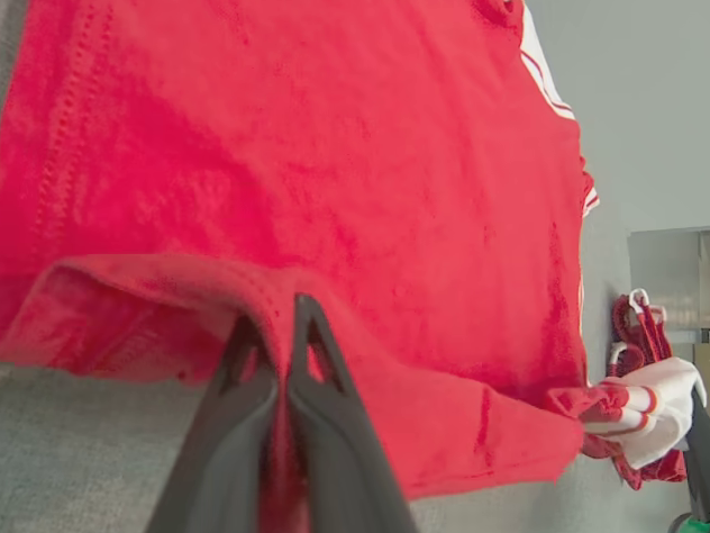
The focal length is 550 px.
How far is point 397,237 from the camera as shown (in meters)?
0.231

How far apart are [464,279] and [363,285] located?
77 millimetres

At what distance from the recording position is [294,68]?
191 mm

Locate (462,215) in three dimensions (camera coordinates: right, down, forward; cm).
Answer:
(5.0, -2.4, 27.3)

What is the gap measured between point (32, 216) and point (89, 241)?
0.014 metres

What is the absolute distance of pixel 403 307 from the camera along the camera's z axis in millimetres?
230

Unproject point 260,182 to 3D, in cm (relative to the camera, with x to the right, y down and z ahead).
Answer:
(-3.0, -2.6, 17.1)

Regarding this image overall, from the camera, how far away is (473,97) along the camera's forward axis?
29.3 cm

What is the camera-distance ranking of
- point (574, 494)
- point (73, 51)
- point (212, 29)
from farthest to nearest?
point (574, 494), point (212, 29), point (73, 51)

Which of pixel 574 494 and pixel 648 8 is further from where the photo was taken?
pixel 648 8

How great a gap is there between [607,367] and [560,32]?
0.576 metres

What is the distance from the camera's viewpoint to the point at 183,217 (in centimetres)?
14.5

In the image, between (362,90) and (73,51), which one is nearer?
(73,51)

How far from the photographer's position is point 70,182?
12.0cm

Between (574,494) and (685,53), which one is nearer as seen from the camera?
(574,494)

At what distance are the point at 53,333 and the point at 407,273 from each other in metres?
0.152

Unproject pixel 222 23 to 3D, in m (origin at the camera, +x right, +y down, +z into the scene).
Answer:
(-0.040, -0.075, 0.166)

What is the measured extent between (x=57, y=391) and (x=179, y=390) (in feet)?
0.113

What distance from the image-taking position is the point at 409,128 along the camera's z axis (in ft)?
0.797

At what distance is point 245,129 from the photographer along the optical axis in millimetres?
168

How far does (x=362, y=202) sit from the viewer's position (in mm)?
214

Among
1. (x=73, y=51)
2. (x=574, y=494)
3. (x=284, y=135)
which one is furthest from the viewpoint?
(x=574, y=494)

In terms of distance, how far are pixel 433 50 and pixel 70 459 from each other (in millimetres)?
229
